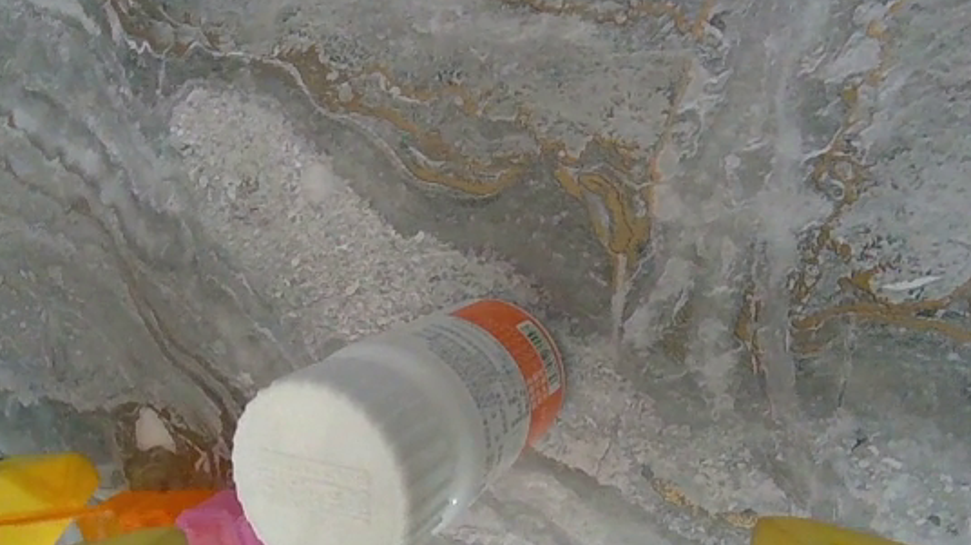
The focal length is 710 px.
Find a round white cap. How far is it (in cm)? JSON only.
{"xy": [341, 449], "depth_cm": 12.4}
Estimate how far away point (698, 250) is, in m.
0.172
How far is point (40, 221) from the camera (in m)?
0.283
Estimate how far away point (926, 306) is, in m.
0.152
